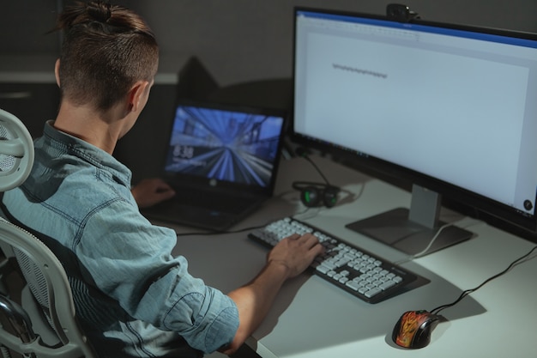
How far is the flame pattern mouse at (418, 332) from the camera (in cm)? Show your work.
Edge pixels: (393, 328), (435, 327)
Real span across the view: about 7.5 cm
Span in pixels = sqrt((435 - 393)^2 + (328 - 327)^2) = 42 px
Focal length: about 680 px
Depth = focal length * real span / span in pixels = 680 * 7.5 / 42 = 121.4 cm
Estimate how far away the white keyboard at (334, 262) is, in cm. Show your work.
Edge pixels: (263, 226), (401, 293)
Real span across the view: about 32.4 cm
Span in pixels = sqrt((401 - 263)^2 + (293 - 226)^2) = 153 px
Depth = focal length * real span / span in pixels = 680 * 32.4 / 153 = 144.0 cm
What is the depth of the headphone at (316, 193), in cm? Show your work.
Edge pixels: (292, 186), (340, 190)
Real span across the view: about 12.8 cm
Span in pixels = sqrt((340 - 292)^2 + (190 - 186)^2) = 48 px
Depth = focal length * real span / span in pixels = 680 * 12.8 / 48 = 181.3 cm
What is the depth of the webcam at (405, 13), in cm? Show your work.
Edge pixels: (386, 12), (420, 17)
Real span across the view: about 7.7 cm
Span in pixels = sqrt((420 - 386)^2 + (17 - 12)^2) = 34 px
Depth = focal length * real span / span in pixels = 680 * 7.7 / 34 = 154.0 cm
